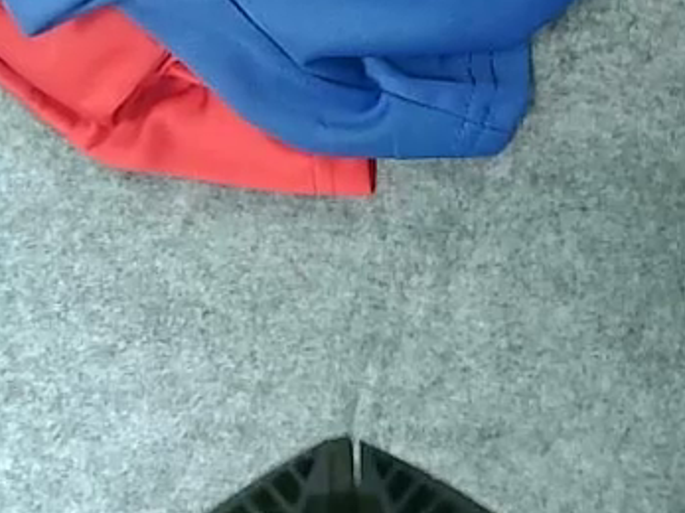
Q1. Give the depth of the flat red shirt seen at (151, 117) relative to the camera. Give it in cm. Round it.
A1. Approx. 27 cm

Q2. Could you tell me how far apart the point at (409, 328) and the flat red shirt seen at (151, 117) really are in cm? Round it.
A2. Approx. 10 cm

Q3. Range to the point at (409, 328) in cm? Round it.
A3. Approx. 27 cm

Q4. Which of the point at (247, 28) and the point at (429, 332) is at the front, depth-wise?
A4. The point at (247, 28)

Q5. How far from the point at (229, 440) is the point at (247, 28) in cm? Round it.
A5. Approx. 12 cm

Q6. Work out how far the point at (229, 440) is from the camera's viewpoint. Give it in cm. Round it.
A6. Approx. 27 cm

Q7. What is the direct line distance between the point at (488, 277) and the point at (565, 87) in cm? Round it.
A7. Approx. 6 cm

